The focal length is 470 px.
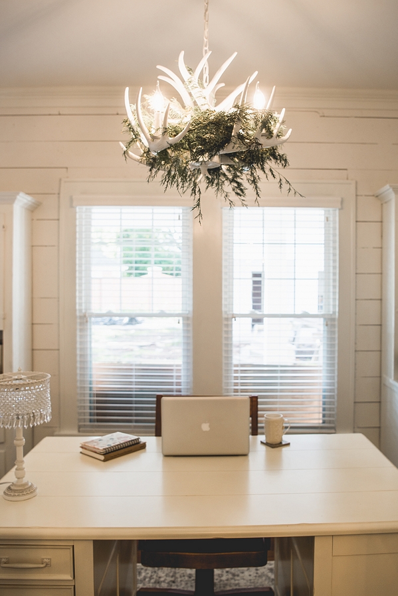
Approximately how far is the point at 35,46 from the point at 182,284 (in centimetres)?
178

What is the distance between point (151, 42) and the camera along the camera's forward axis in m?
2.76

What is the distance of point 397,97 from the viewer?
344cm

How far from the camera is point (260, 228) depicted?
346 centimetres

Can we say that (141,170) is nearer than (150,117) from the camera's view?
No

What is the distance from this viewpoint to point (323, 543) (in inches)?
61.9

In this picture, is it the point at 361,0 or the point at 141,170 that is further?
the point at 141,170

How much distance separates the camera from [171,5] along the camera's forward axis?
93.9 inches

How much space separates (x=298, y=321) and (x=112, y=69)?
7.13 ft

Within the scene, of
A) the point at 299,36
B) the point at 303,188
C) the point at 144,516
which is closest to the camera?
the point at 144,516

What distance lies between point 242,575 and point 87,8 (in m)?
3.09

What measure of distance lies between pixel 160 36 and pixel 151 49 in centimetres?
17

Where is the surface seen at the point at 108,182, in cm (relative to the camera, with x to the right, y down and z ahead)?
(-66, -84, 345)

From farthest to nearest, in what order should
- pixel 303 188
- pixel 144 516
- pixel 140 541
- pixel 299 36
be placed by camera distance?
pixel 303 188 → pixel 299 36 → pixel 140 541 → pixel 144 516

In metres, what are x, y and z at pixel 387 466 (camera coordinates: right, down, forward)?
(0.81, 0.73, 2.04)

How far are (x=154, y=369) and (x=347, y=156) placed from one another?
2134mm

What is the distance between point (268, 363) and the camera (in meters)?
3.51

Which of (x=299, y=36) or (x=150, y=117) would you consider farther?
(x=299, y=36)

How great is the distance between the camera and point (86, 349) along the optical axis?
3.54 metres

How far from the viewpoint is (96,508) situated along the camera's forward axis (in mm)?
1662

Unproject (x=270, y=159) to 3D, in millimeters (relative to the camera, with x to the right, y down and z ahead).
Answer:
(273, -533, 1808)

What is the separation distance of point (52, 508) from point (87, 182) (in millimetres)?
2405

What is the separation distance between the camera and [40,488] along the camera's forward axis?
184cm
